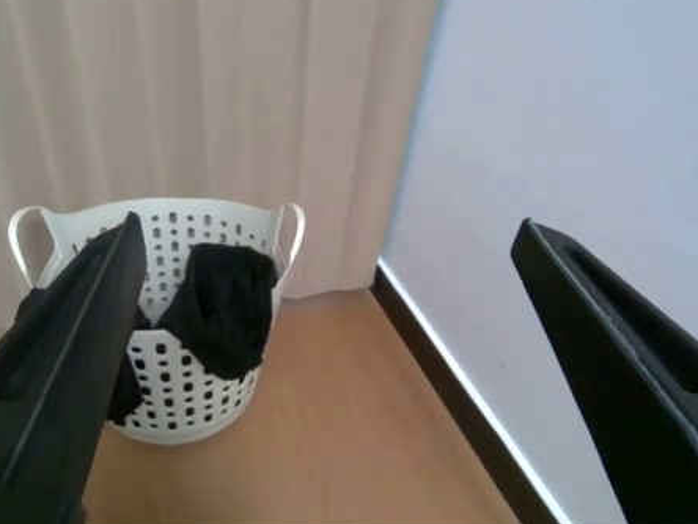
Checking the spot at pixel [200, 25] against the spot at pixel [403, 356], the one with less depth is the spot at pixel [200, 25].
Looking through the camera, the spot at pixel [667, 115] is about 57.0 centimeters away.
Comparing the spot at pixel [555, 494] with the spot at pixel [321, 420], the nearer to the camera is the spot at pixel [555, 494].
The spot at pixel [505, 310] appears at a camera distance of 85.1 centimeters.
